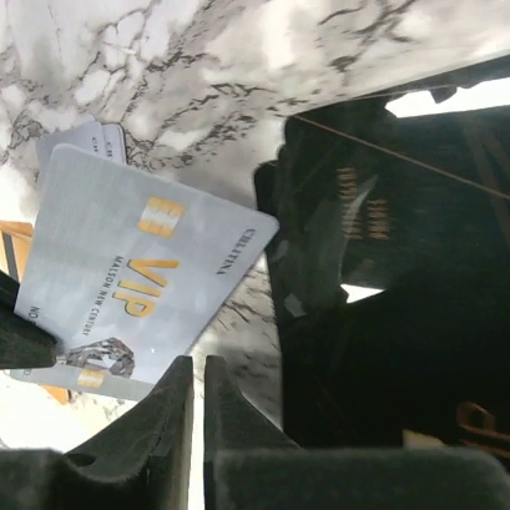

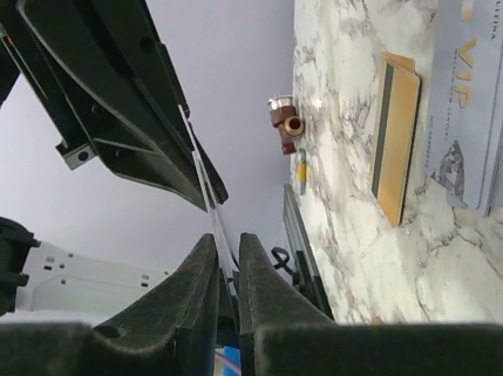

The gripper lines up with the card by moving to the right.
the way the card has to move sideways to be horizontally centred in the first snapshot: right.
